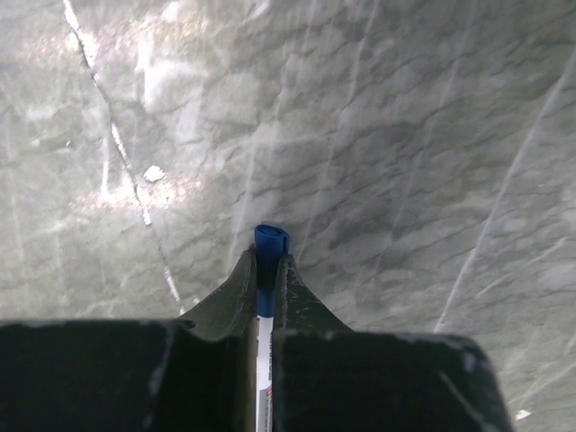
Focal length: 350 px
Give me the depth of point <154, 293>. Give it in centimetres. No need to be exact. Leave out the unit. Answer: 16
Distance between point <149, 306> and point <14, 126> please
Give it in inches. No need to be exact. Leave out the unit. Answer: 4
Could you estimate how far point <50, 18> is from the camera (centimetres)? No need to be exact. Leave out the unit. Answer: 11
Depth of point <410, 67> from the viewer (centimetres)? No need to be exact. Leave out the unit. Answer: 12
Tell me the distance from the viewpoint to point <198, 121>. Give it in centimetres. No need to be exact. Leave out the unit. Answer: 13
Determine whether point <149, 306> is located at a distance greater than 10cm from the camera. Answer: Yep.
